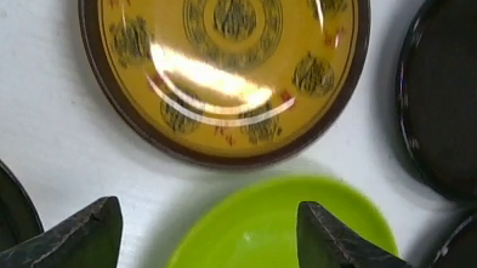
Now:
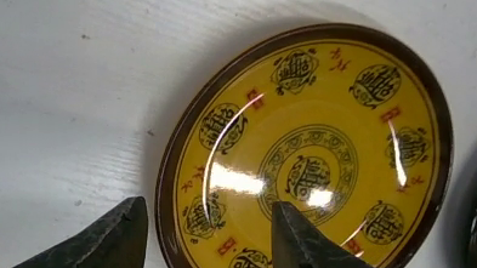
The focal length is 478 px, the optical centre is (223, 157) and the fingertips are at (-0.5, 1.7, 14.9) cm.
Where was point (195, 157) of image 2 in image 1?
out of view
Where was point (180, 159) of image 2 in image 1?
out of view
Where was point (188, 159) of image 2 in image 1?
out of view
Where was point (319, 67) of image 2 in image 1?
out of view
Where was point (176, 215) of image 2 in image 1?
[103, 30]
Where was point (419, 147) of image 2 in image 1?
out of view
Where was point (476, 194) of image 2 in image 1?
[400, 54]
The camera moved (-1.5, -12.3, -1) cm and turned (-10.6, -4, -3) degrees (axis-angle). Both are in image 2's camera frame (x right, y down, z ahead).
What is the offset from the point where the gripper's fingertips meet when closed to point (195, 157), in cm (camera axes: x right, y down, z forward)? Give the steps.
Same point in image 1: out of view, so can't triangulate
Estimated depth ~ 20.7 cm
Right of the camera = (x - centre x) * depth / focal length = (195 - 223) * 20.7 / 478 = -1.2 cm
Down from the camera = (y - centre y) * depth / focal length = (157 - 157) * 20.7 / 478 = 0.0 cm
Offset = (right, down, depth) - fingertips = (-1.2, 0.0, 20.7) - (-0.5, 1.7, 14.9) = (-0.7, -1.7, 5.8) cm
Between the fingers? no
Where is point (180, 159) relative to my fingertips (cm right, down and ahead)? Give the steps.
Same point in image 1: out of view, so can't triangulate
Estimated depth ~ 20.1 cm
Right of the camera = (x - centre x) * depth / focal length = (180 - 223) * 20.1 / 478 = -1.8 cm
Down from the camera = (y - centre y) * depth / focal length = (159 - 157) * 20.1 / 478 = 0.1 cm
Offset = (right, down, depth) - fingertips = (-1.8, 0.1, 20.1) - (-0.5, 1.7, 14.9) = (-1.3, -1.6, 5.2) cm
Between the fingers? no
